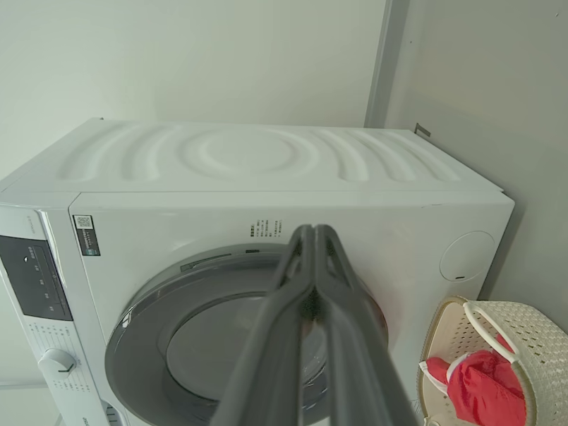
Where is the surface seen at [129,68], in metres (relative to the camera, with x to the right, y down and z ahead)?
(-0.338, -0.315, 0.757)

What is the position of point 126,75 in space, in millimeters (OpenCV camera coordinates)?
(-346, -303, 761)

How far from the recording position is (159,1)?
700 mm

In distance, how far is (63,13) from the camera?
2.261ft

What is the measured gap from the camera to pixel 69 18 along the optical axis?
69.5 centimetres

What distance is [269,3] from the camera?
72.8 centimetres

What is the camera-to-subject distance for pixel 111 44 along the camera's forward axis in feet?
2.390

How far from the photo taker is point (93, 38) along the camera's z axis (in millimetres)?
719

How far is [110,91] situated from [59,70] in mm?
106

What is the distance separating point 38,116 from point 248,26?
0.511 m

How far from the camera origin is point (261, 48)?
773 mm

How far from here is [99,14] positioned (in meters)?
0.698

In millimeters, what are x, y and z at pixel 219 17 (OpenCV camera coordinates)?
(-140, -418, 730)

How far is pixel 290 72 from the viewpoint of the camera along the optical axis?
2.650ft
